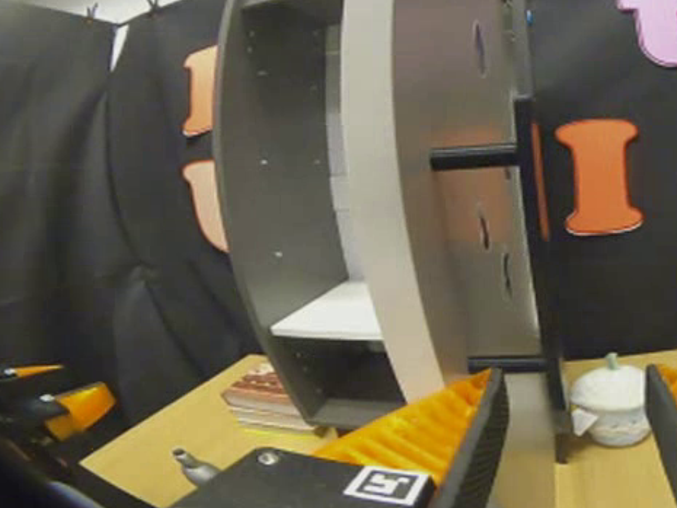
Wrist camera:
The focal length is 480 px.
> How much distance separates the camera from the spot at pixel column 210, row 198?
about 42 in
> Camera-to-spot at pixel column 571, row 118 range?
about 36 in
> Determine the distance from the spot at pixel column 622, row 141 to the spot at pixel column 571, row 118.
about 6 in
> the depth at the spot at pixel column 568, row 37?
about 34 in
